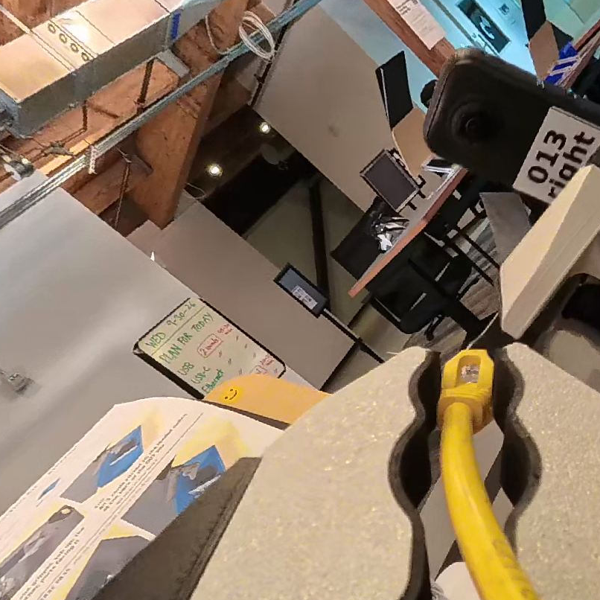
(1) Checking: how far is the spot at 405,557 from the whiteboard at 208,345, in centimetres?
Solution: The whiteboard at 208,345 lies at a distance from the spot at 405,557 of about 171.3 cm.
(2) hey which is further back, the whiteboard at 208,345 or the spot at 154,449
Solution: Looking at the whiteboard at 208,345 and the spot at 154,449, the one further back is the whiteboard at 208,345.
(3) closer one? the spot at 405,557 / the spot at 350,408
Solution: Depth-wise, of the spot at 405,557 and the spot at 350,408, the nearer is the spot at 405,557.
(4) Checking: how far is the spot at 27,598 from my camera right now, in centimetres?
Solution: The camera's distance to the spot at 27,598 comes out to 55.0 cm.
